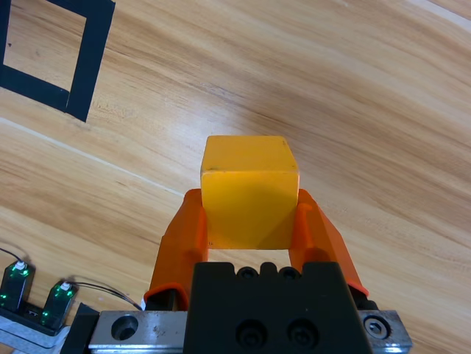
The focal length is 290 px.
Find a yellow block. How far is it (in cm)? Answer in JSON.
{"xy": [249, 172], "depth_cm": 11.8}
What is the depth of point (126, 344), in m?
0.07
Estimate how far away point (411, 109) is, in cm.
23.4
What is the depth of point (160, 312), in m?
0.08
